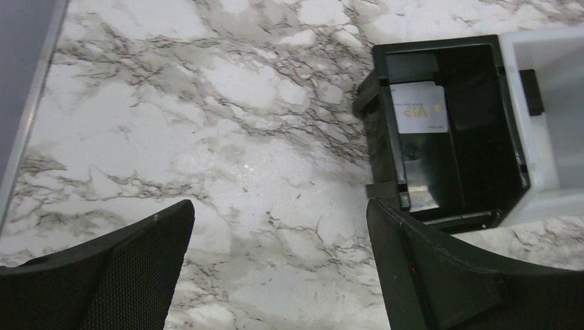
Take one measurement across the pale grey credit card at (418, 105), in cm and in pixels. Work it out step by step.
True size ~ 5.7 cm
Edges: (417, 83), (421, 133)
Size in pixels = sqrt((421 - 417)**2 + (133 - 83)**2) = 50 px
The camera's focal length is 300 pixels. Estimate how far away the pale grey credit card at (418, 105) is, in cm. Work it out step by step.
Distance = focal length * true size / size in pixels = 300 * 5.7 / 50 = 34.2 cm
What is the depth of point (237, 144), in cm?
31.2
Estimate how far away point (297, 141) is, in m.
0.318
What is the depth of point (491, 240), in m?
0.328
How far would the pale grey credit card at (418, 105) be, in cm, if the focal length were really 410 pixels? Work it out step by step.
Distance = focal length * true size / size in pixels = 410 * 5.7 / 50 = 46.7 cm
